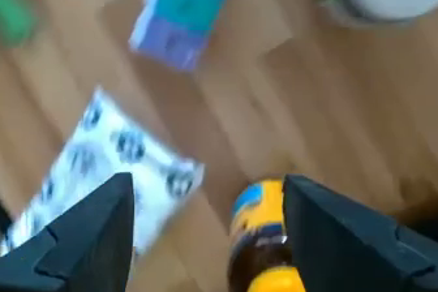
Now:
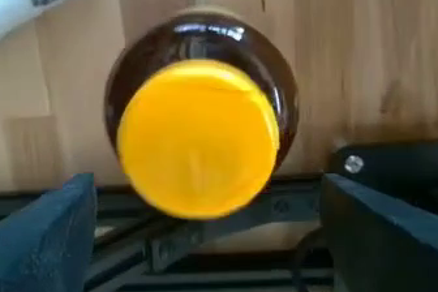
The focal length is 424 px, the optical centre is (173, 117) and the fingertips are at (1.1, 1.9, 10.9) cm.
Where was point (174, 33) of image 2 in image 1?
[253, 247]
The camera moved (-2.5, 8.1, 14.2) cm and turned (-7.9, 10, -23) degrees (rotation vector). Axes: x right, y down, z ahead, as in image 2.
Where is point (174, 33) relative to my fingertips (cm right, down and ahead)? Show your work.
Match in image 1: (253, 247)
Lens distortion: small
Corrected for the turn = (253, 247) rotated by (7.9, -10, 23) degrees = (135, 191)
Parallax in y = 191 - 33 = 158 px
Pixels from centre = 191 - 117 = 74 px
Depth = (focal length * move down - pixels from centre * move ahead) / parallax = (424 * 8.1 - 74 * 14.2) / 158 = (3434.4 - 1050.8) / 158 = 2383.6 / 158 = 15.1 cm
Right of the camera = (x - centre x) * depth / focal length = (174 - 173) * 15.1 / 424 = 0.0 cm
Down from the camera = (y - centre y) * depth / focal length = (33 - 117) * 15.1 / 424 = -3.0 cm
From the fingertips = (right, down, depth) - fingertips = (0.0, -3.0, 15.1) - (1.1, 1.9, 10.9) = (-1.1, -4.9, 4.2) cm
Would closing now pinch that exact spot? no
